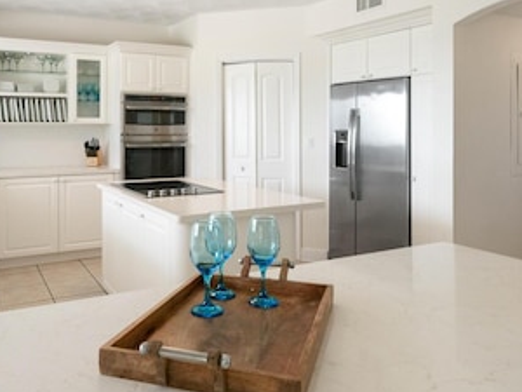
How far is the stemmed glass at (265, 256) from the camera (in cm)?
115.7
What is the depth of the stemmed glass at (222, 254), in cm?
113.4
